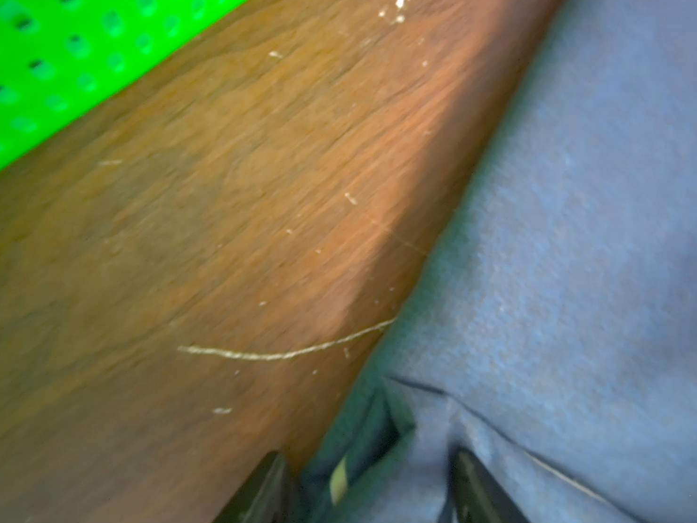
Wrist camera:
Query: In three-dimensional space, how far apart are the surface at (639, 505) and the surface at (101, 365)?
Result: about 16.2 cm
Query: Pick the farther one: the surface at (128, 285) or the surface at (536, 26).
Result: the surface at (536, 26)
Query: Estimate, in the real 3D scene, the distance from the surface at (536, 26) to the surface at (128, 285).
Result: about 16.2 cm
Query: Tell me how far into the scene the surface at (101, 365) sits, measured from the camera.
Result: about 9.0 cm
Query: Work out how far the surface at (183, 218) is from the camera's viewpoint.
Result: about 9.5 cm
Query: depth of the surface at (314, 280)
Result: about 10.0 cm
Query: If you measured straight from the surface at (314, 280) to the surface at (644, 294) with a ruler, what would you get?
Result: about 9.9 cm
